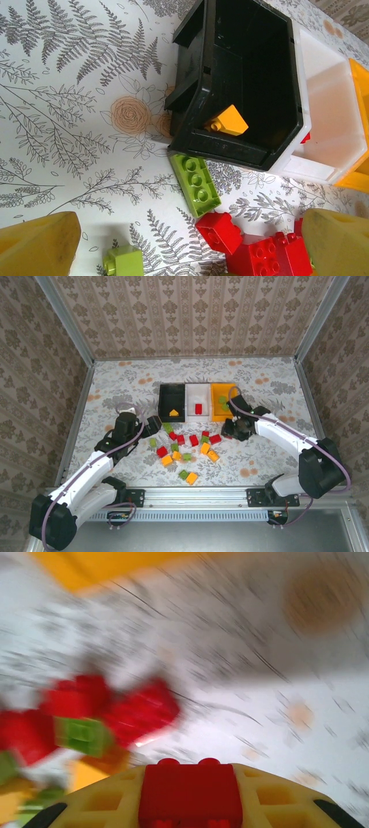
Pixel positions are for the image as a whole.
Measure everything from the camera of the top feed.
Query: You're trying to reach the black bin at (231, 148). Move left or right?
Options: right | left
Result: right
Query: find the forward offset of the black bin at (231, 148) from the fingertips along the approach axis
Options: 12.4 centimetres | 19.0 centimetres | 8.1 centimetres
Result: 12.4 centimetres
